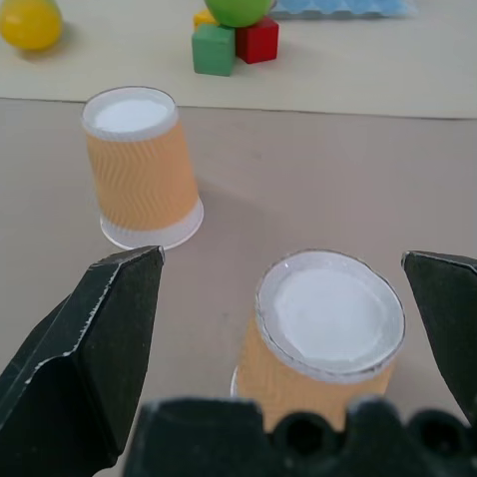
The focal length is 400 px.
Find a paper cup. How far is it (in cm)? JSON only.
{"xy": [149, 202], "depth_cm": 24.7}
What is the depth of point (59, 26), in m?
0.461
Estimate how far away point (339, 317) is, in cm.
14.5
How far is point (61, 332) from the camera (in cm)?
6.0
